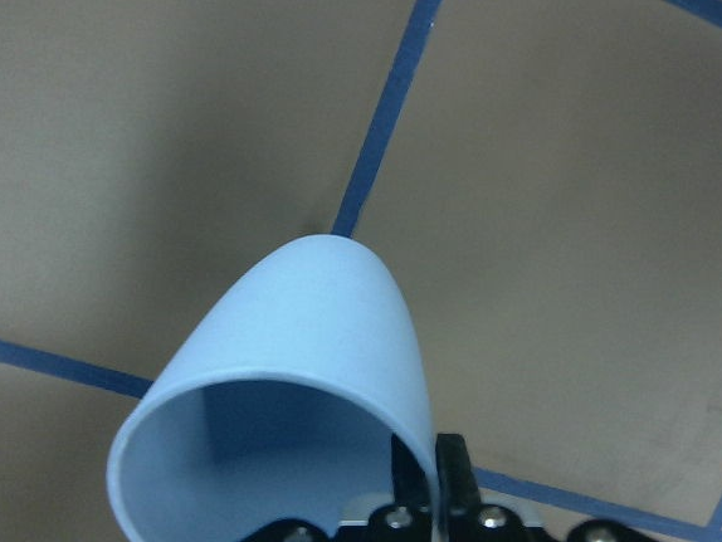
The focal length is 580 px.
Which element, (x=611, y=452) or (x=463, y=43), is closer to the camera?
(x=463, y=43)

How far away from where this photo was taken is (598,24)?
0.242m

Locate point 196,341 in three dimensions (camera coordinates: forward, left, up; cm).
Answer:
(15.4, 4.3, -1.8)

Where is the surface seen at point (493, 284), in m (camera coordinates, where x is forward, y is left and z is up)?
(0.265, -0.061, -0.006)

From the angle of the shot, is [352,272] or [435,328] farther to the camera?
[435,328]

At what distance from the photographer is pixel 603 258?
0.267 meters

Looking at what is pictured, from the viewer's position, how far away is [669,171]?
260 mm

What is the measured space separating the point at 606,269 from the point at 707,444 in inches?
4.51

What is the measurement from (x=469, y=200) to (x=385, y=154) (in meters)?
0.043

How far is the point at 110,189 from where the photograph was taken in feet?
0.790

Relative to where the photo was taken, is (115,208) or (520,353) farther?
(520,353)

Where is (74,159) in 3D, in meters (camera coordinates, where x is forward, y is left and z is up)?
(0.237, 0.114, 0.045)

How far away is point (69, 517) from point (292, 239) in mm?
166

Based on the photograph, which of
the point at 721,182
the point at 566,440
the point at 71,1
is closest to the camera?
the point at 71,1

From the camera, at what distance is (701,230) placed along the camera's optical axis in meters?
0.268

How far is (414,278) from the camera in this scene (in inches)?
10.28

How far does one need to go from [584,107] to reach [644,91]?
28 mm

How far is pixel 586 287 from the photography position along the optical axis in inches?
10.62

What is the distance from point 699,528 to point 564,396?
117 millimetres

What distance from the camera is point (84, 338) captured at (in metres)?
0.254

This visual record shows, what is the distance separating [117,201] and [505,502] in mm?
222

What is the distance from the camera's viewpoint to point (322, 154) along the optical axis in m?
0.245

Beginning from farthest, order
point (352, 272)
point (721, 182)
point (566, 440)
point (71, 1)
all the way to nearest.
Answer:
point (566, 440) > point (721, 182) > point (71, 1) > point (352, 272)
